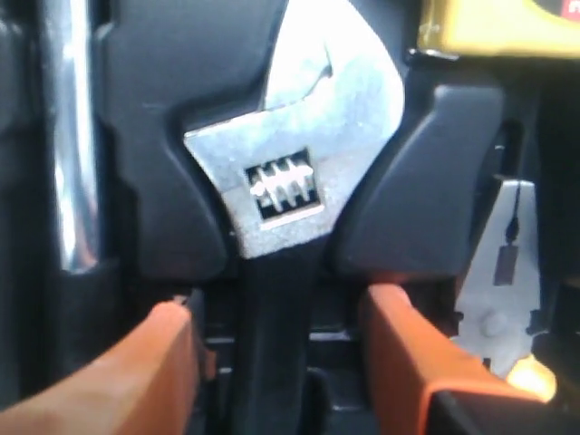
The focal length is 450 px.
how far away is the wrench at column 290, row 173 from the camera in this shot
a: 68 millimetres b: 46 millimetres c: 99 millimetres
c
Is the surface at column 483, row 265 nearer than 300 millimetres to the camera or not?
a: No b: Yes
b
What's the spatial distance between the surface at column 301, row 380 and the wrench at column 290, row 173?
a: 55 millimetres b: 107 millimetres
a
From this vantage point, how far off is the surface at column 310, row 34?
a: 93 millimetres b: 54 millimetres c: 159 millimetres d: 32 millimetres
a
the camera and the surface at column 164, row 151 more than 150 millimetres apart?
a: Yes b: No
b
